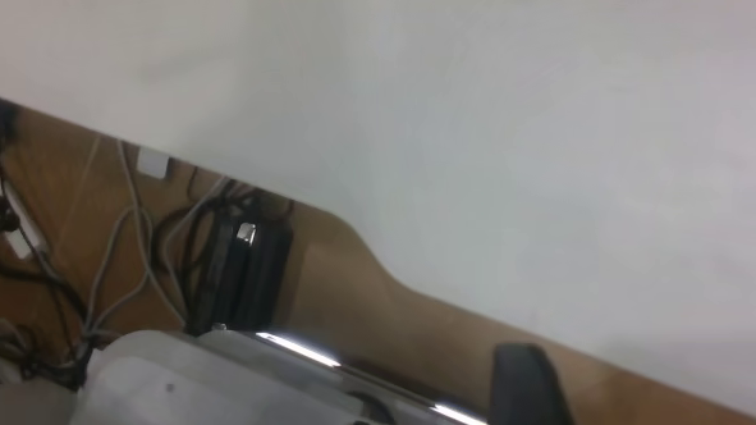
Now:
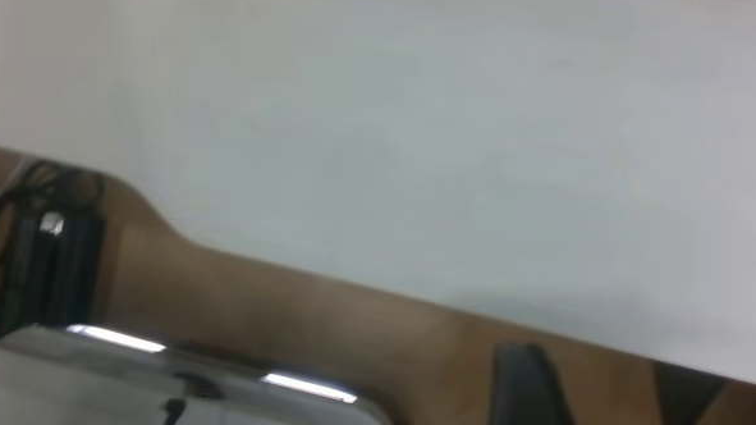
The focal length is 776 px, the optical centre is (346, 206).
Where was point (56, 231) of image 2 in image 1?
[250, 240]
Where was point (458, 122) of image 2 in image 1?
[682, 193]
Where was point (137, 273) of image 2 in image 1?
[317, 287]
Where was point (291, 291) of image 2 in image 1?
[463, 321]
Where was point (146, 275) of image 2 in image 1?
[325, 290]
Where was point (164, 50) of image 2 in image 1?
[392, 104]
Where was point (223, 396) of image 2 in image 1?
[395, 421]
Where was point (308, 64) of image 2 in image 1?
[529, 125]
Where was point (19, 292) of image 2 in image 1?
[213, 293]
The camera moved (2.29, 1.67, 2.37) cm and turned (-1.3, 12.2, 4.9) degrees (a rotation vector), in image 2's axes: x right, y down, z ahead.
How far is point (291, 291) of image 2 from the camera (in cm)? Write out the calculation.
Match in image 1: (463, 321)
Lens distortion: small
Without the rotation = (463, 321) rotated by (1.3, -12.2, -4.9) degrees = (305, 299)
Parallax in x = 305 - 291 = 14 px
Pixels from centre = 305 - 346 = -41 px
Depth = (focal length * move right - pixels from centre * move ahead) / parallax = (776 * 2.29 - (-41) * 2.37) / 14 = (1777.04 - (-97.17)) / 14 = 1874.21 / 14 = 133.9 cm
